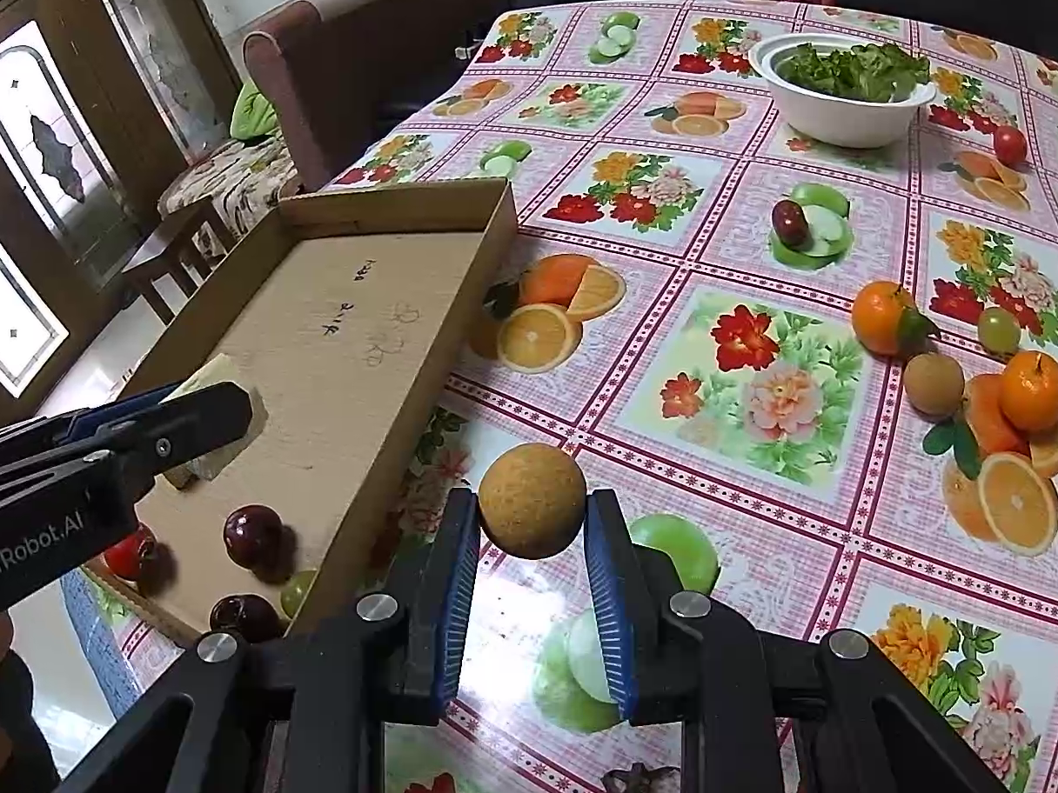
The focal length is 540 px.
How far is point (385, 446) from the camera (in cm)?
20.2
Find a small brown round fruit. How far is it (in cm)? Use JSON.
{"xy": [535, 484], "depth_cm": 11.2}
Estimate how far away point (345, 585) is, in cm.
18.7
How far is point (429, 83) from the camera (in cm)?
138.3
